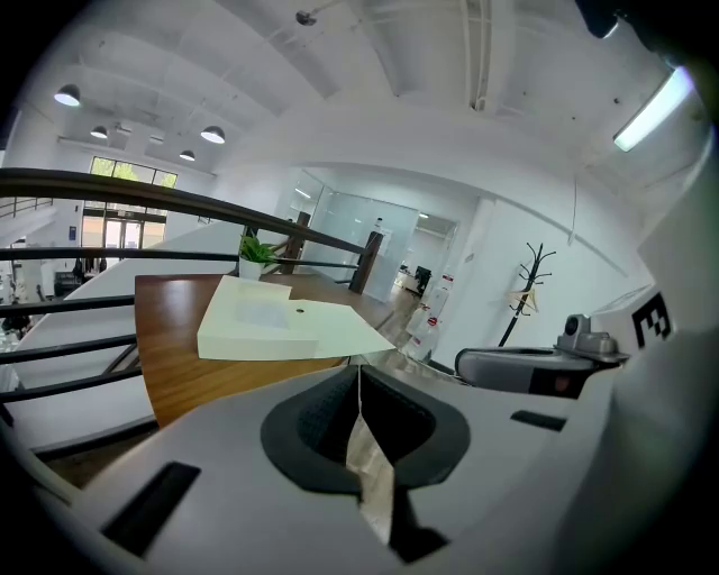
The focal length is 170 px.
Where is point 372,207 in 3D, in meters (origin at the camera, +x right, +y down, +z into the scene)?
(0.384, -1.984, 4.088)

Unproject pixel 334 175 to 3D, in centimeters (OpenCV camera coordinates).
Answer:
(-60.5, -287.5, 399.3)

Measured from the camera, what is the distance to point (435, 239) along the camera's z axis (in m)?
4.163

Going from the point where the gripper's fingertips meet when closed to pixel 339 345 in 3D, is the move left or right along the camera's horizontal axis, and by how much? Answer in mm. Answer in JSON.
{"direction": "left", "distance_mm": 58}

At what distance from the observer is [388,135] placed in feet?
6.220

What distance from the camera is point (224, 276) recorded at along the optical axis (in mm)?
462

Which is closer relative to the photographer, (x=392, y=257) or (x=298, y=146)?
(x=298, y=146)

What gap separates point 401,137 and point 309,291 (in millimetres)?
2415

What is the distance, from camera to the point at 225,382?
22.2 cm

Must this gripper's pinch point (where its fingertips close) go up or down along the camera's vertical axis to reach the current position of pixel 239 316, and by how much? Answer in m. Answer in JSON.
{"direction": "down", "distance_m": 0.032}

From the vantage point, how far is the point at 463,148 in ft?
5.029

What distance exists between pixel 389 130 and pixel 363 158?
555 mm

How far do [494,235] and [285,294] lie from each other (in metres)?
2.135

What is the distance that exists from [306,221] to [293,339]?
9.223ft

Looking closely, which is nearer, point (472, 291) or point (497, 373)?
point (497, 373)

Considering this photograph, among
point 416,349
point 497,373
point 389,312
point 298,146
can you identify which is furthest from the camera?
point 298,146

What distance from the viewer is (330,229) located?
4608 mm

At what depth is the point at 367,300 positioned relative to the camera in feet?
3.319

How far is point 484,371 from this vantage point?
9.9 cm

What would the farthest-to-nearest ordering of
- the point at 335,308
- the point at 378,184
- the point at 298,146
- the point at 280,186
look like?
the point at 378,184 > the point at 280,186 > the point at 298,146 > the point at 335,308

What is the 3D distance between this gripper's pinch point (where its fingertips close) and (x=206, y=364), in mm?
317

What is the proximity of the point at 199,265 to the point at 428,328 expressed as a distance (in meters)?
2.266

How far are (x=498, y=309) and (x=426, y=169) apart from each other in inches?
73.29

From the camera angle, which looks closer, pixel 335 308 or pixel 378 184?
pixel 335 308

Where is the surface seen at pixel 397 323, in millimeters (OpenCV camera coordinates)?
(753, 740, 3126)

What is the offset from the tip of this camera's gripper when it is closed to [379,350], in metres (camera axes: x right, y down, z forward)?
(0.061, 0.155, 0.404)

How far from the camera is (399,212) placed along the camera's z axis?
12.517 ft
